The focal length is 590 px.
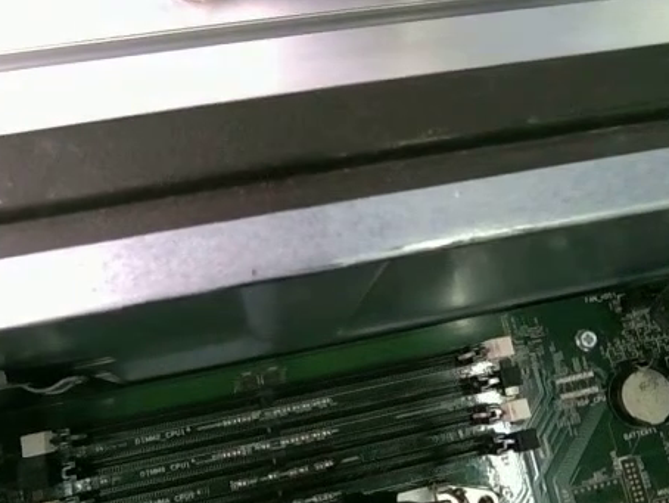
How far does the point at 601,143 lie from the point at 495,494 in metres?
0.164

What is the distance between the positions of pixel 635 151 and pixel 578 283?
0.461 ft

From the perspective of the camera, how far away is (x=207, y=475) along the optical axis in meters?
0.187

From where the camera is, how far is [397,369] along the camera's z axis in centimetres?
20.3

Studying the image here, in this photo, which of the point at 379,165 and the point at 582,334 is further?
the point at 582,334

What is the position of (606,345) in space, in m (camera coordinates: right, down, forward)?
(0.101, 0.035, 0.215)

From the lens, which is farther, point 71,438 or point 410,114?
point 71,438

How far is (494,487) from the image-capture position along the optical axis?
19.6 cm

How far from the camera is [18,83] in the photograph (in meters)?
0.240

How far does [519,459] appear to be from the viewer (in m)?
0.200

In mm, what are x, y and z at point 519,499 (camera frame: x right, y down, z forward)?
(64, 85, 196)

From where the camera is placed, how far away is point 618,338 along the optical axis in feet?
0.709

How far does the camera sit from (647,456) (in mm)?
205

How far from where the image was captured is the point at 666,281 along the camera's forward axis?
218mm

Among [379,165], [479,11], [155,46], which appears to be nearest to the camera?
[379,165]

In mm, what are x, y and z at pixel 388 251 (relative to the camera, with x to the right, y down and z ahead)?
(5, 0, 58)

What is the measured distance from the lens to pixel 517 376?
7.60 inches

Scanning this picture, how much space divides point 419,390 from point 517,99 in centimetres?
15.3

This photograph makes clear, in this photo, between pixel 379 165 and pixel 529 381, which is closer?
pixel 379 165

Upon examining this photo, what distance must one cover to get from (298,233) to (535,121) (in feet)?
0.091

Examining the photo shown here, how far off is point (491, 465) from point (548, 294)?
6.5 cm

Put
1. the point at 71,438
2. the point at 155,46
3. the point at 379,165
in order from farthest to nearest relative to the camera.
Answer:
the point at 155,46 > the point at 71,438 > the point at 379,165

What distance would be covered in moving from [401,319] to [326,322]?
40 mm
